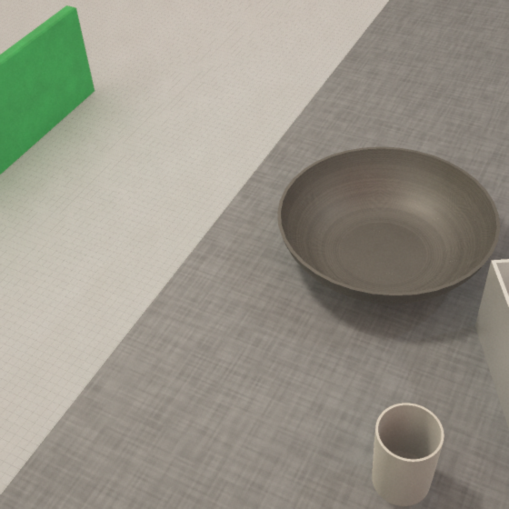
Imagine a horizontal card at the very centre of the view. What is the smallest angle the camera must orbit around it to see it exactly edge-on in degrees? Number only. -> 45
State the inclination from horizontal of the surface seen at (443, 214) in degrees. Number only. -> 38
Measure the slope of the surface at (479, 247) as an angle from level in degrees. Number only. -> 53
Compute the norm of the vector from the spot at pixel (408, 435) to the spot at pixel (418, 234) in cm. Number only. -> 24.0
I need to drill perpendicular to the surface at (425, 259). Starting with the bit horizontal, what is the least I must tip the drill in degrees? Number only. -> 86
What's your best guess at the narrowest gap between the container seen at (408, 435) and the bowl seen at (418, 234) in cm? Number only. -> 11.3
